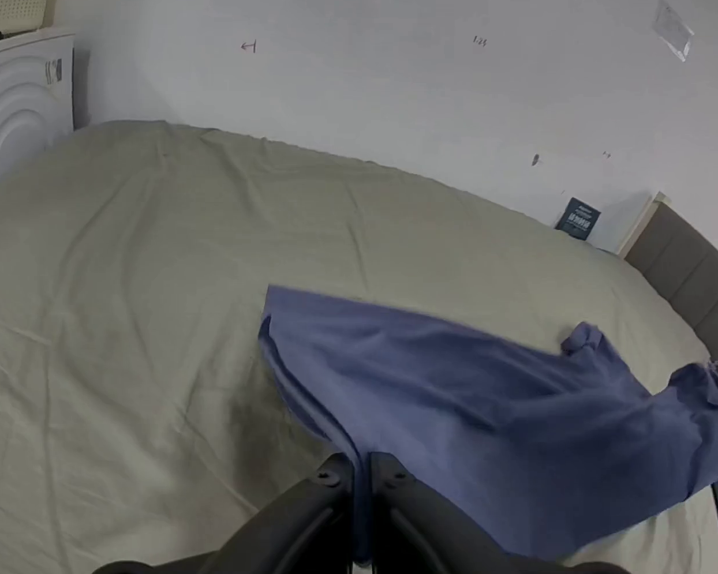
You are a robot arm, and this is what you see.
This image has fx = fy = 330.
Question: Of the surface at (477, 181) and the surface at (321, 184), which one is farther from the camera?
Answer: surface at (477, 181)

Question: Estimate the camera's range to the surface at (560, 157). Report lengths in inches.
Answer: 38.0

Question: need distance the surface at (167, 267) to the surface at (314, 225)
Report lengths in inches.
Answer: 9.7

